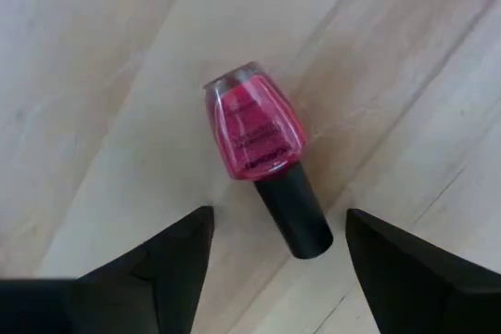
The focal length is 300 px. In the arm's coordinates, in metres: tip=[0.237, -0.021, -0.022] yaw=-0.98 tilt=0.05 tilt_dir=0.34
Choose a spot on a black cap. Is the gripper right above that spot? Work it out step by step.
Black cap: pixel (286, 193)
Where the gripper would land: (280, 220)
Error right in the picture ≈ -0.001 m
Error up in the picture ≈ 0.019 m
Picture right, in the arm's axes = (cos(yaw), sin(yaw)) = (cos(-0.98), sin(-0.98)) = (0.557, -0.830)
Picture up, in the arm's axes = (-sin(yaw), cos(yaw)) = (0.830, 0.557)
Move = error right · picture right + error up · picture up = -0.001 · (0.557, -0.830) + 0.019 · (0.830, 0.557) = (0.015, 0.011) m
Goal = tip + move = (0.237, -0.021) + (0.015, 0.011) = (0.252, -0.010) m
Length of the move = √(0.015² + 0.011²) = 0.019 m
Lined up (within 0.02 m)? 0.019 < 0.02, so yes
